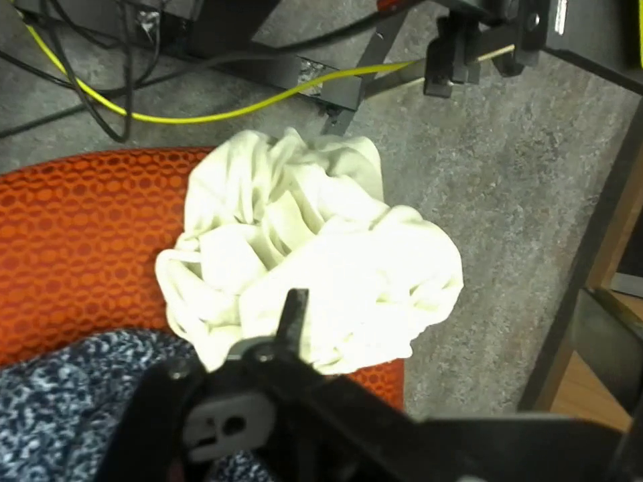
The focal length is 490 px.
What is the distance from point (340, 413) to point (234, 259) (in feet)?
1.38

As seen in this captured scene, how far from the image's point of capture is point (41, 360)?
46.0cm

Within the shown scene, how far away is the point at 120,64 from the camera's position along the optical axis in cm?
93.9

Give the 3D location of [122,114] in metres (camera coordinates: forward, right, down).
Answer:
(0.953, -0.377, -0.240)

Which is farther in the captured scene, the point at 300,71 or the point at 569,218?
the point at 569,218

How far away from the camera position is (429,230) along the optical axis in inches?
21.39

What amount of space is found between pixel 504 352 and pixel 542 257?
27.7cm

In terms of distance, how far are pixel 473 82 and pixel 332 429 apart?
1.036ft

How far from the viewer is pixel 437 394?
4.102 ft

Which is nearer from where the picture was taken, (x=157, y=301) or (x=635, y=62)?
(x=635, y=62)

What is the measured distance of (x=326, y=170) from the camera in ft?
1.92

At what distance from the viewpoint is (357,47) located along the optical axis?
108.5 centimetres

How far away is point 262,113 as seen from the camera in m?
1.02

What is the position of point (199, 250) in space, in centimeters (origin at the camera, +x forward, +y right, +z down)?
(51.9, -12.6, 1.0)

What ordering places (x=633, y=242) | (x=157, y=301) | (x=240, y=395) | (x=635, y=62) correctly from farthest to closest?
(x=633, y=242)
(x=157, y=301)
(x=635, y=62)
(x=240, y=395)

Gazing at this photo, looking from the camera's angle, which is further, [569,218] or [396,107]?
[569,218]

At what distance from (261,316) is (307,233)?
10.0 cm

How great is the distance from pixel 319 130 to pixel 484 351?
0.72 m

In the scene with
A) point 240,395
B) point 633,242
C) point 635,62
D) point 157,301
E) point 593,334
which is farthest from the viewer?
point 633,242

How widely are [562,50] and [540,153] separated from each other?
102.8 cm

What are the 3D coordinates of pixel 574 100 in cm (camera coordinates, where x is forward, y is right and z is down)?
(124.6, 65.6, -36.5)

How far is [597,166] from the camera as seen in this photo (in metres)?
1.30

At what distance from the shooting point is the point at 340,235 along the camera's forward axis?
1.543 feet
